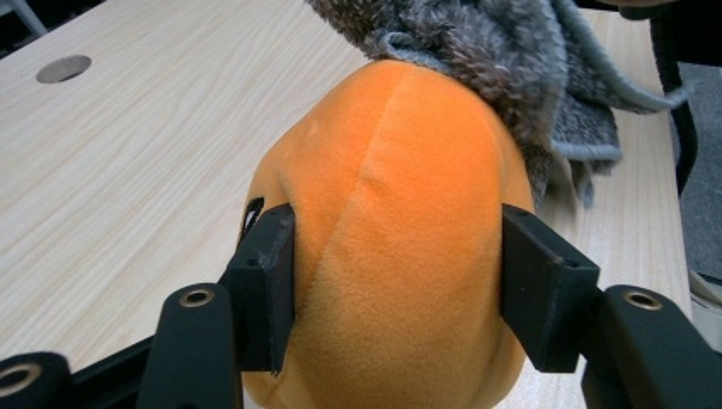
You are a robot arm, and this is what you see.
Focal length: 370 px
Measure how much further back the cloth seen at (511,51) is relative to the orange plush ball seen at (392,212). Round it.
Looks like 4 centimetres.
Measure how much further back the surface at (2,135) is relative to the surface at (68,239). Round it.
Looks like 7 centimetres.
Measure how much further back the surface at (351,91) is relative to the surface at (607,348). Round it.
Looks like 4 centimetres.
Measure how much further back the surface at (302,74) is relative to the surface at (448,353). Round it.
Looks like 24 centimetres.
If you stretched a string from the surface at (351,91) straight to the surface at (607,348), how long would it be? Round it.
Close to 8 centimetres.
